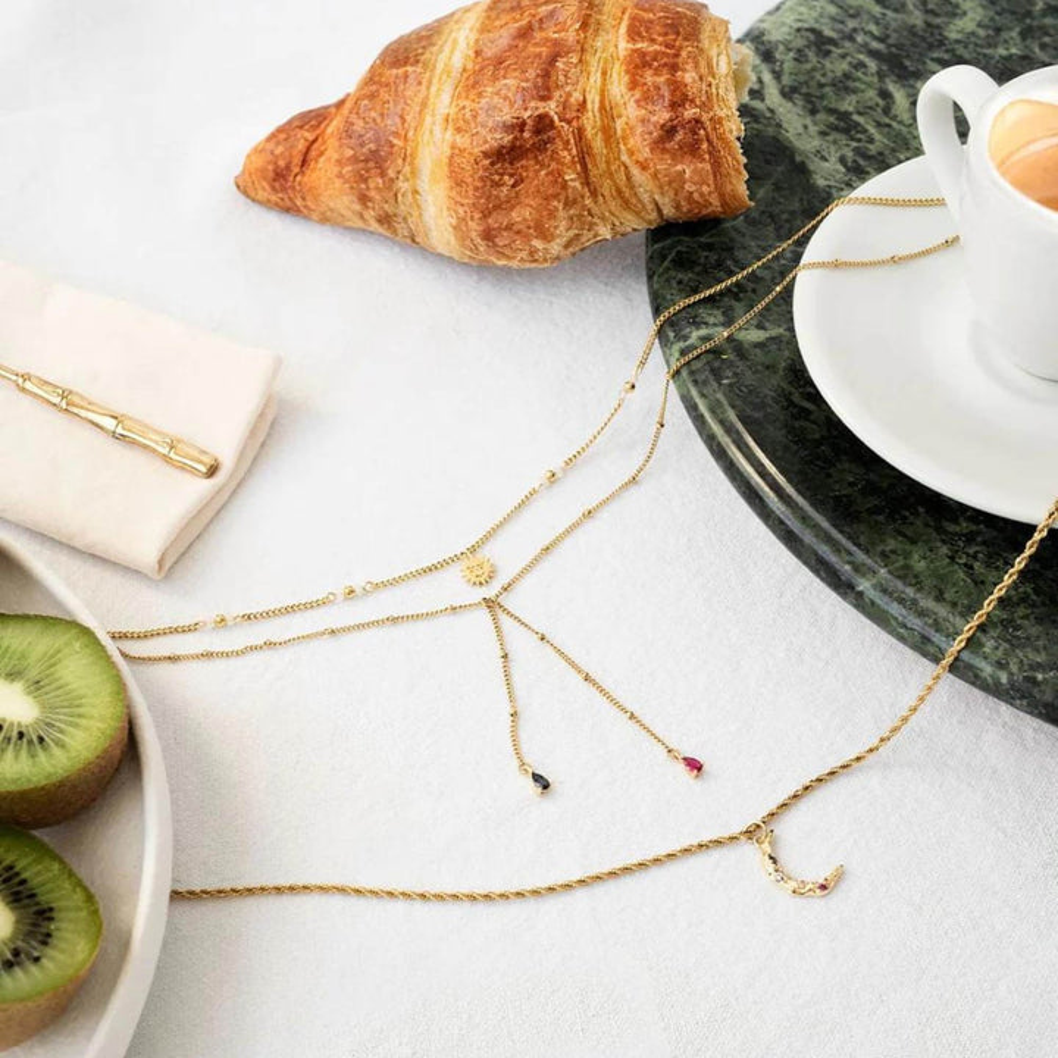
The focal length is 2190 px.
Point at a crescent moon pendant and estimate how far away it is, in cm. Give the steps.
Pixel: (789, 879)
Edges: (754, 842), (829, 892)
Size in pixels = √((829 − 754)² + (892 − 842)²) = 90 px
True size ≈ 2.0 cm
Depth = focal length × true size / size in pixels = 2190 × 2.0 / 90 = 48.7 cm
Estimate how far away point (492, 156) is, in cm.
56.4
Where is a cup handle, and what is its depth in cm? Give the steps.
Pixel: (944, 122)
Edges: (955, 219), (958, 66)
Size in pixels = √((958 − 955)² + (219 − 66)²) = 153 px
True size ≈ 3.7 cm
Depth = focal length × true size / size in pixels = 2190 × 3.7 / 153 = 53.0 cm
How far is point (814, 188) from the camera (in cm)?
58.9
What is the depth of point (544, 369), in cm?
59.2
